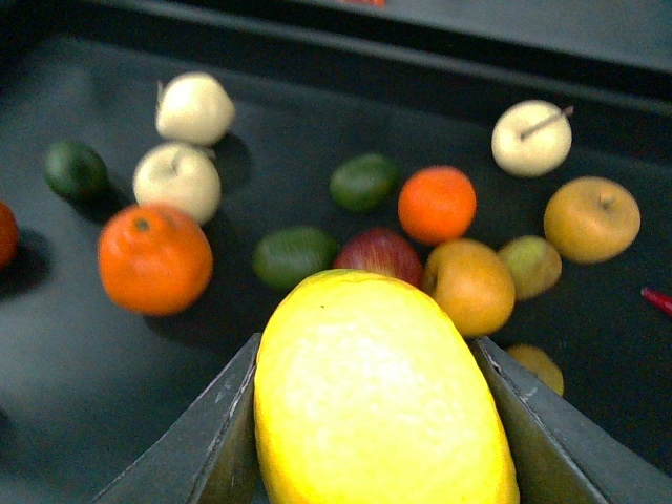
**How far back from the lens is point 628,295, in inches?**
Approximately 17.4 inches.

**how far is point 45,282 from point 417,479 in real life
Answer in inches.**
Approximately 17.9 inches.

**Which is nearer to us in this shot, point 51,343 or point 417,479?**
Point 417,479.

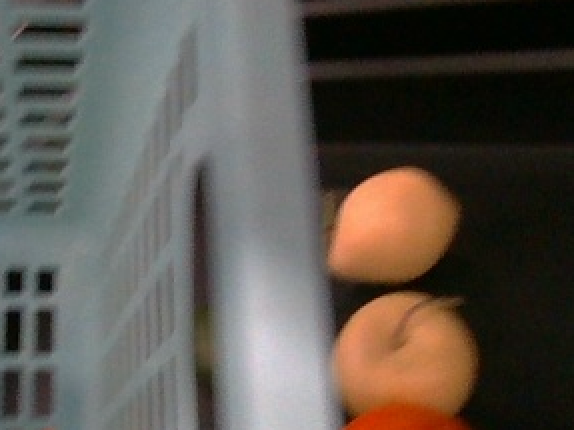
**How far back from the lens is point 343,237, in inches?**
Approximately 23.7 inches.

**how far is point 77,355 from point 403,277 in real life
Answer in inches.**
Approximately 12.2 inches.

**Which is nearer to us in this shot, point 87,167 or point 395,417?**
Point 87,167.

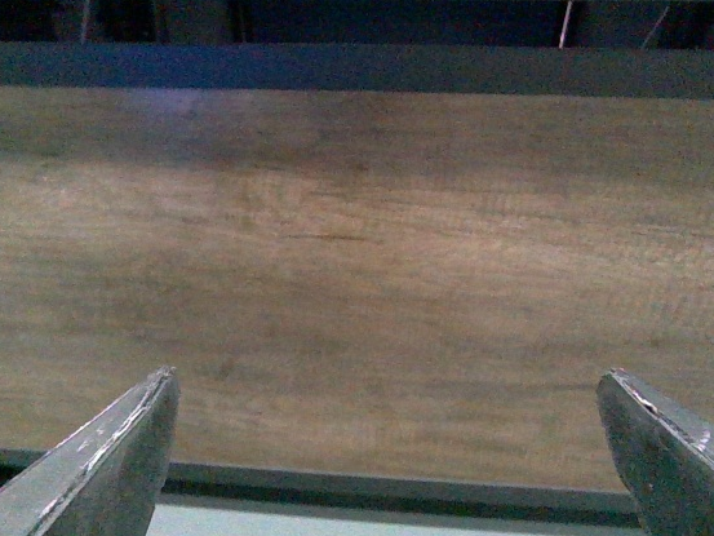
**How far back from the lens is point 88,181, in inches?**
Approximately 15.9 inches.

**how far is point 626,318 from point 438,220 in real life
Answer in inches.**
Approximately 7.3 inches.

